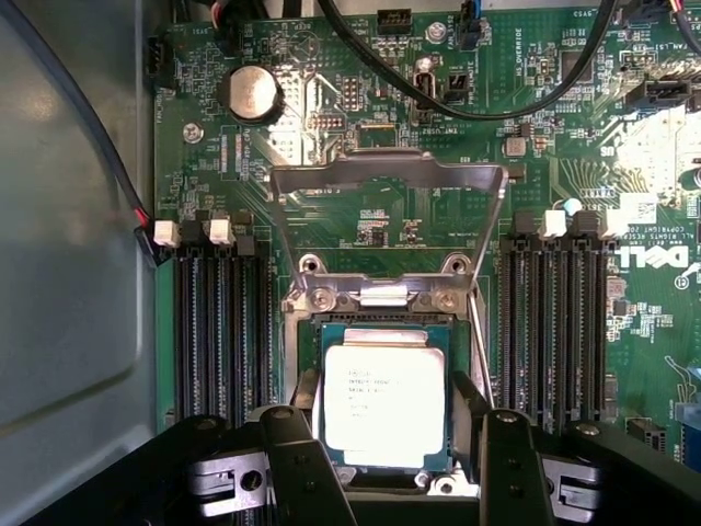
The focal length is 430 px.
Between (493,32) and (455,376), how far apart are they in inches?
5.05

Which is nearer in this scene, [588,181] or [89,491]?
[89,491]

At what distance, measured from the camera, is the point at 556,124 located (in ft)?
0.525

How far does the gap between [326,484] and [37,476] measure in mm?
92

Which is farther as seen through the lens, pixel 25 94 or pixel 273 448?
pixel 25 94

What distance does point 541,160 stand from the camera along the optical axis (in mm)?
161

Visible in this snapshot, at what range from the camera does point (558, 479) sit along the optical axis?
0.306 feet

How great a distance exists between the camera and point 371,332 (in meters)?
0.157

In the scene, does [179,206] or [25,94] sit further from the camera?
[179,206]

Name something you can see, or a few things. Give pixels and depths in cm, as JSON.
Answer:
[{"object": "coin battery", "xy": [249, 92], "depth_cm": 16.3}, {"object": "open socket", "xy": [378, 299], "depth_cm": 16.0}, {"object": "green motherboard", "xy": [329, 122], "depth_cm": 16.6}, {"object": "cpu", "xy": [385, 397], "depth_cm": 14.8}]

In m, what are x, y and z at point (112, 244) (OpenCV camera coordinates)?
(-0.083, -0.008, 0.149)

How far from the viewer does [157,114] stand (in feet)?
0.558

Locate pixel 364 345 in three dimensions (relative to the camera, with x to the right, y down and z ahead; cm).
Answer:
(0.5, 2.8, 15.3)

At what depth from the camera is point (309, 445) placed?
0.090 meters

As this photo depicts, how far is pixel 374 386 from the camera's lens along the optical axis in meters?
0.149

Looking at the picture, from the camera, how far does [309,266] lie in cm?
16.7

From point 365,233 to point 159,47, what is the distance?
105mm

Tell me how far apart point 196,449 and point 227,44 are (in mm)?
143
